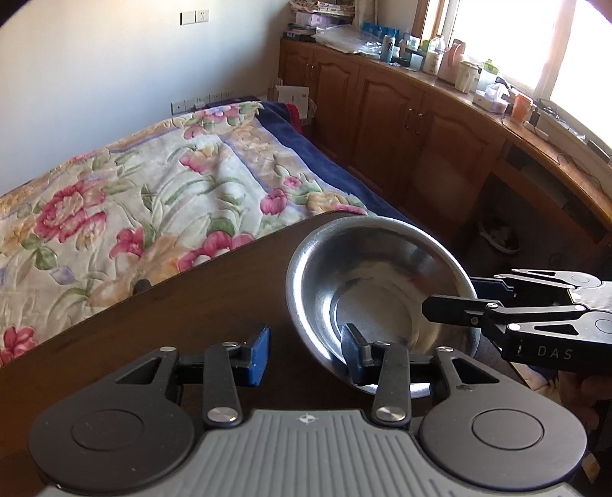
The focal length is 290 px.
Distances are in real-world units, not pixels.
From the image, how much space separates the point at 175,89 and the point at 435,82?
4.689 feet

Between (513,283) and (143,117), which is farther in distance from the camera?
(143,117)

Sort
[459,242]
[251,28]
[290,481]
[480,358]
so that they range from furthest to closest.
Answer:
[251,28], [459,242], [480,358], [290,481]

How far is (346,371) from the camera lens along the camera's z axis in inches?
5.10

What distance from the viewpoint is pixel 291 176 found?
0.750 metres

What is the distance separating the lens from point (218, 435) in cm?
5.2

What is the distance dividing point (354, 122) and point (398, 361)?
4.814ft

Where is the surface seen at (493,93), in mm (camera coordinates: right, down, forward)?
(721, -677, 784)

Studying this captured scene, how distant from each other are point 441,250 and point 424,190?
1.097m

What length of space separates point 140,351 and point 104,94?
1715 mm

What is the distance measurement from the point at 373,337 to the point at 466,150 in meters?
1.026

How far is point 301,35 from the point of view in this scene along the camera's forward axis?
129.2 cm

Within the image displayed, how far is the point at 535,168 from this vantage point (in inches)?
29.18

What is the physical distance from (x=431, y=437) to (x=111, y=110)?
1871 millimetres

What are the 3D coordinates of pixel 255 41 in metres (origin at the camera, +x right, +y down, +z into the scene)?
(-0.345, -1.427, 1.369)

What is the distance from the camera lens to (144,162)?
74.5cm

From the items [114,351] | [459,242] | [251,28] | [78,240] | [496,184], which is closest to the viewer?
[114,351]

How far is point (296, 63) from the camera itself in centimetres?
143.9

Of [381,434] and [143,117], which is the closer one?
[381,434]

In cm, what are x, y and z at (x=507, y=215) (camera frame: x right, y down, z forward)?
(84.8, -21.7, 99.4)

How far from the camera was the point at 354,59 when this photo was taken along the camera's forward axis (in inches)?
43.64

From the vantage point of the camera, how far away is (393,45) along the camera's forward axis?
1.005 m

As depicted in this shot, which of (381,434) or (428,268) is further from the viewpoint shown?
(428,268)
